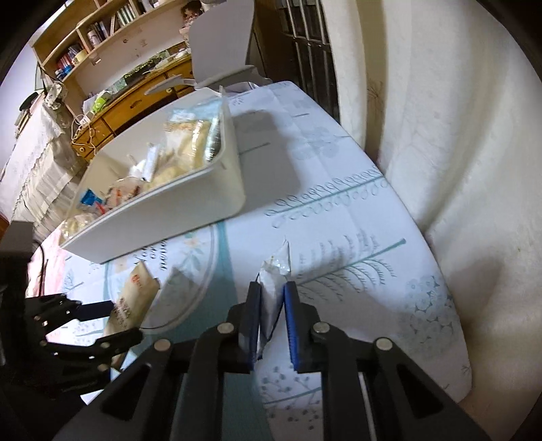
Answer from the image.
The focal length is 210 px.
Input: Find the distance between point (239, 392) and the camera.
1. 3.7 inches
2. 6.0 inches
3. 9.9 inches
4. 2.2 inches
Output: 2
Input: Find the distance between point (339, 299) and the camera.
1. 19.2 inches
2. 11.6 inches
3. 7.0 inches
Output: 3
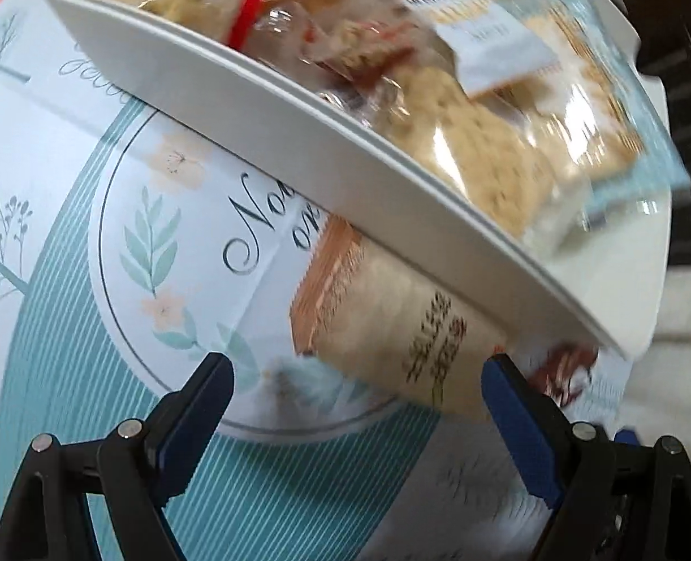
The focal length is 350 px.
Input: Find the distance between point (496, 209) and the camera.
1. 2.7 inches
2. 1.4 inches
3. 5.0 inches
Output: 3
Input: Find the distance between point (119, 56) and the camera.
1. 3.3 inches
2. 14.1 inches
3. 6.8 inches
Output: 1
